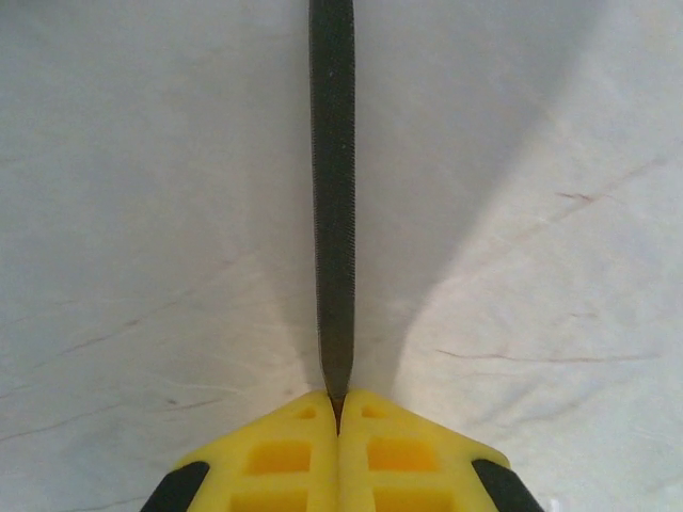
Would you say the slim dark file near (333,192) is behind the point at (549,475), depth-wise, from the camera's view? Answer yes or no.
no
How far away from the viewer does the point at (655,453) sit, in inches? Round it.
about 5 inches
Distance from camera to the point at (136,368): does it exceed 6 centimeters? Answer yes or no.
yes
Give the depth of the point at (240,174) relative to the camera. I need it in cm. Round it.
about 7 centimeters
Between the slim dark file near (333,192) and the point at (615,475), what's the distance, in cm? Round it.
about 12 centimeters
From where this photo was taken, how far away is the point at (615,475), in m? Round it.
about 0.12 meters
